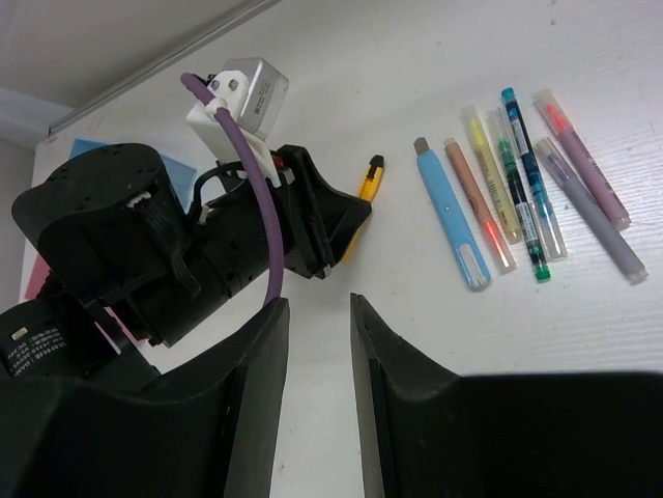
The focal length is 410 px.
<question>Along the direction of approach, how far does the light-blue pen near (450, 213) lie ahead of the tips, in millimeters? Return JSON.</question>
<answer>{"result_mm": 154}</answer>
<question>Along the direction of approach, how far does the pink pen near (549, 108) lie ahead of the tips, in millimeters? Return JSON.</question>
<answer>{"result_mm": 198}</answer>
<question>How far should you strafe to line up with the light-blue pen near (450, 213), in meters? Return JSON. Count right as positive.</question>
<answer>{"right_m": 0.100}</answer>
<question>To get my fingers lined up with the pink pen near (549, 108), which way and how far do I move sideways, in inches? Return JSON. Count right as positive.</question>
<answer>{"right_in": 6.7}</answer>
